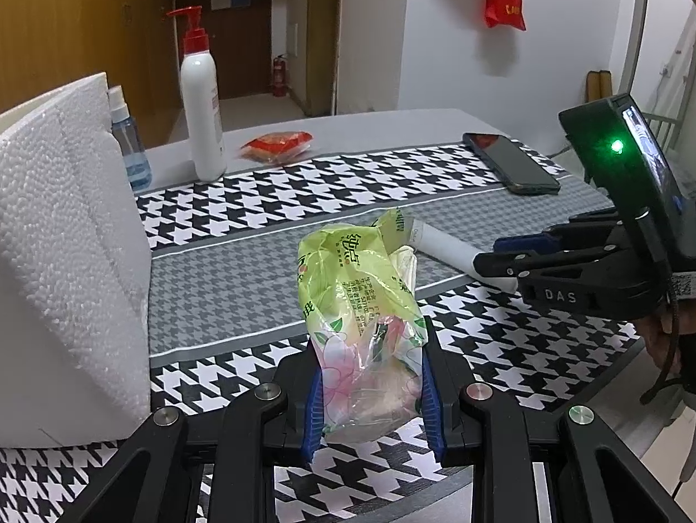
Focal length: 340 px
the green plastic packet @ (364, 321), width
3.6 cm.
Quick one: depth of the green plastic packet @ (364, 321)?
10.1 cm.
